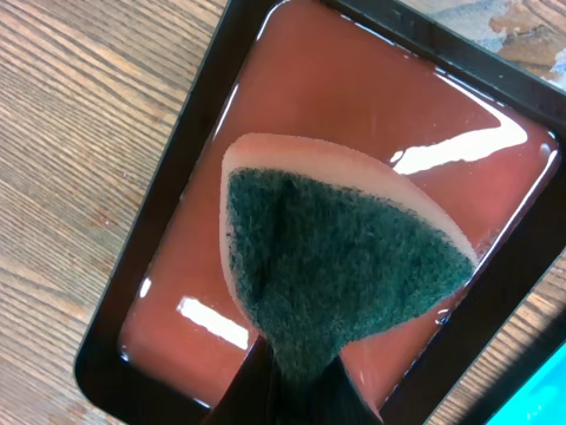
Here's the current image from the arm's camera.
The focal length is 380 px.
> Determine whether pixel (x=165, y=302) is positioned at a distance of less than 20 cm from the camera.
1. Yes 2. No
2
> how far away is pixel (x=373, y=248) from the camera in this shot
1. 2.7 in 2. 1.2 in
1
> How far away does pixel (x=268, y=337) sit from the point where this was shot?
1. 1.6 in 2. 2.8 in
2
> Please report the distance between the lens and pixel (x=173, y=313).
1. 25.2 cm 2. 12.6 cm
1
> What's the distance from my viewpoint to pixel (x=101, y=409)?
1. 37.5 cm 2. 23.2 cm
2
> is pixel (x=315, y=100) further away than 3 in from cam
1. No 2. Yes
2
